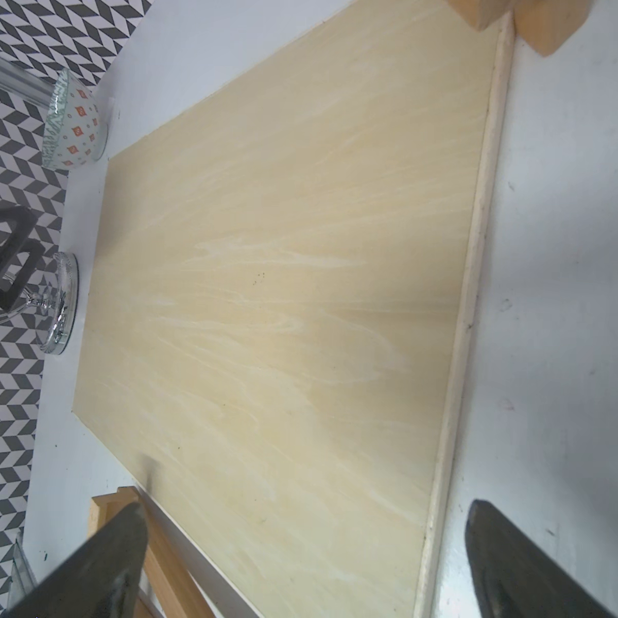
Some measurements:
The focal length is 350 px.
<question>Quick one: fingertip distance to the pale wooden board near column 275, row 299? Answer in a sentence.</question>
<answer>The gap between the jaw tips and the pale wooden board near column 275, row 299 is about 119 millimetres.</answer>
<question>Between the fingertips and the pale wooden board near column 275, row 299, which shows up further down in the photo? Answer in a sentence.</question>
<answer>In the photo, the fingertips appear further down.</answer>
